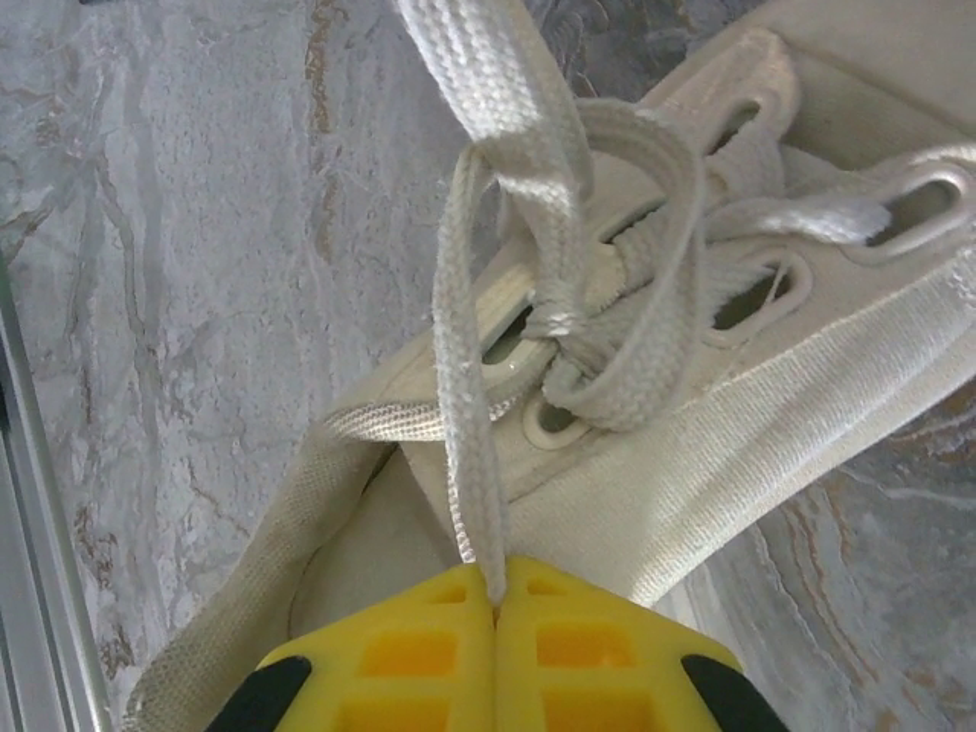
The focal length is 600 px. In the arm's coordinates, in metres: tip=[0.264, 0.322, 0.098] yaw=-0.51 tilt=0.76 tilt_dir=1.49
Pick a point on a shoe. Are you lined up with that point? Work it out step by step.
Shoe: at (798, 334)
Going straight down, the gripper lands at: (602, 553)
Error right in the picture: about 0.049 m
Error up in the picture: about 0.040 m
Picture right, in the arm's axes = (cos(yaw), sin(yaw)) = (cos(-0.51), sin(-0.51)) = (0.873, -0.488)
Picture up, in the arm's axes = (-sin(yaw), cos(yaw)) = (0.488, 0.873)
Move = error right * picture right + error up * picture up = 0.049 * (0.873, -0.488) + 0.040 * (0.488, 0.873) = (0.062, 0.011) m
Goal = tip + move = (0.264, 0.322) + (0.062, 0.011) = (0.326, 0.333) m
Distance to move = sqrt(0.062^2 + 0.011^2) = 0.063 m
Lined up (within 0.02 m)? 0.063 >= 0.02, so no
